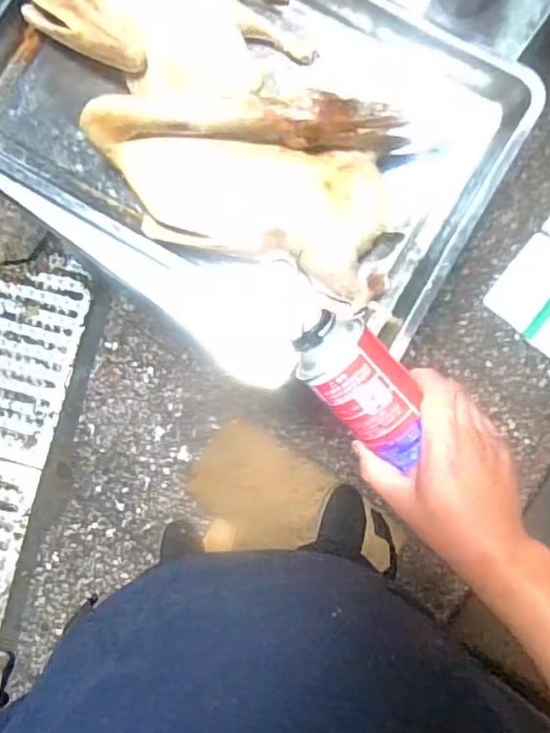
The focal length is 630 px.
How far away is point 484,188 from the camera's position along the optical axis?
2.402 feet

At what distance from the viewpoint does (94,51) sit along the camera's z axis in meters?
0.699

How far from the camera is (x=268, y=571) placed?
41.8 centimetres

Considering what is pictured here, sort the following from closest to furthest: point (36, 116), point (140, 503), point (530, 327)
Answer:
point (36, 116) < point (140, 503) < point (530, 327)

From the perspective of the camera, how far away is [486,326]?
1553 mm

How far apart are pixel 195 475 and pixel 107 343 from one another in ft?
1.226

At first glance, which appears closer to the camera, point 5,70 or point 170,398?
point 5,70

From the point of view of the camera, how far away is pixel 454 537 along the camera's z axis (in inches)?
18.88

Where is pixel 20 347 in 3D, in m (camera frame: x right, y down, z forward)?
(-0.608, -0.043, 1.467)

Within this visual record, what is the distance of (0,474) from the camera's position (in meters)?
1.409

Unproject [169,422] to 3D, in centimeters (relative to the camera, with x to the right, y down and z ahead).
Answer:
(-24.9, 13.4, 145.8)

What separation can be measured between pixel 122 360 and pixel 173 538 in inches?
16.95

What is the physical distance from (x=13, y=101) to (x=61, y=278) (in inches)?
31.30

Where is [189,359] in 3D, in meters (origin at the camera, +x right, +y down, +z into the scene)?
(-0.204, -0.013, 1.477)

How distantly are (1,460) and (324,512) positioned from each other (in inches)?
30.13

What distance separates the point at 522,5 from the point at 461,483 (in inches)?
26.17

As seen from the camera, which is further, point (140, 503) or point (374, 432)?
point (140, 503)

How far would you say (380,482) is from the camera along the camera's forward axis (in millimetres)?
516

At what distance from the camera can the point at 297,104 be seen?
61.9 cm

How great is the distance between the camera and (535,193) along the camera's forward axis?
1.638 metres

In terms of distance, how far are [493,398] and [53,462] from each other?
103.6 centimetres

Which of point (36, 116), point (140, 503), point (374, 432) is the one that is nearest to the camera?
point (374, 432)

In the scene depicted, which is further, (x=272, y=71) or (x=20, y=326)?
(x=20, y=326)
